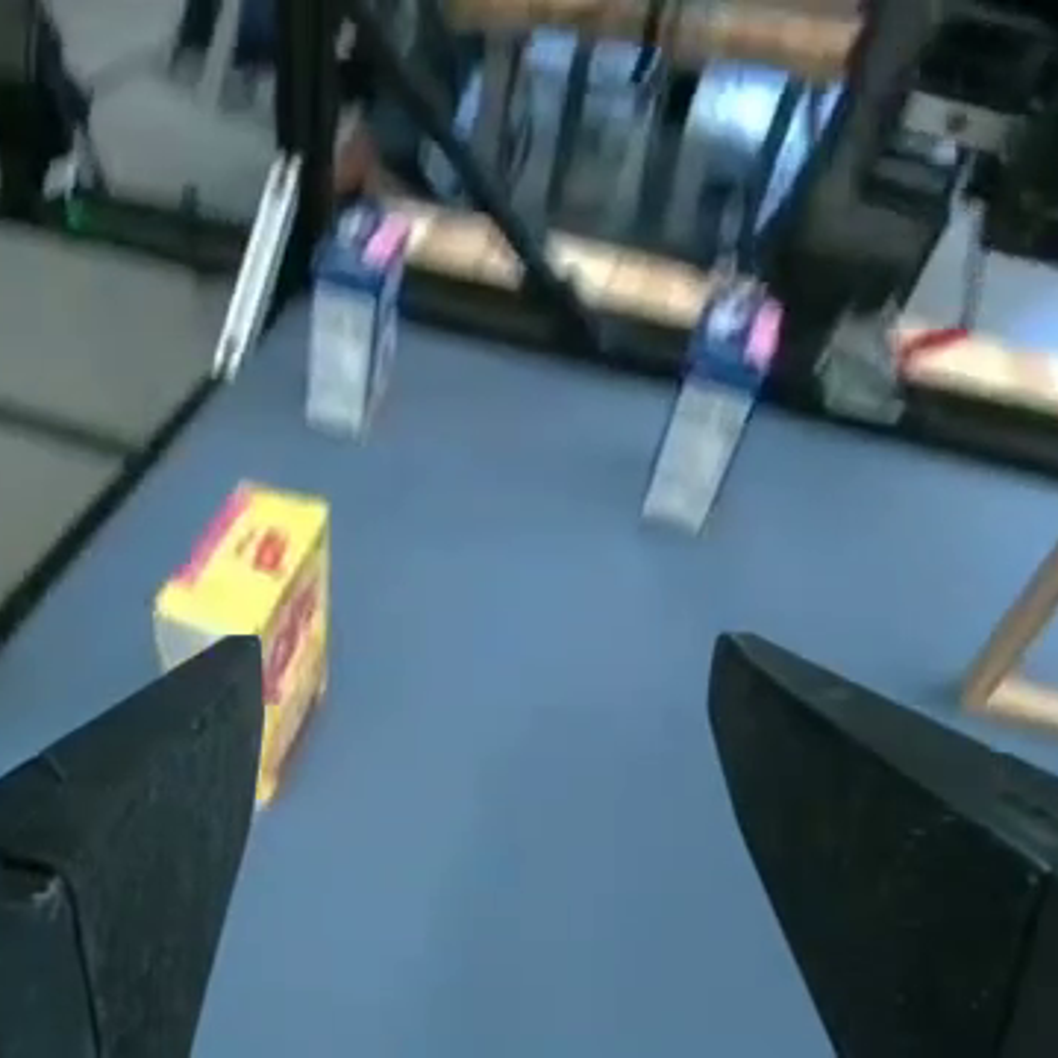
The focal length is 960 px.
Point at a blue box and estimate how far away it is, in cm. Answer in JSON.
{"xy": [362, 251], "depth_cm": 53.0}
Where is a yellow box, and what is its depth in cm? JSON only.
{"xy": [245, 589], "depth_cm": 34.4}
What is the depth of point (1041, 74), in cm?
26.7
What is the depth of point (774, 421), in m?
0.654
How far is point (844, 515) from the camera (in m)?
0.587
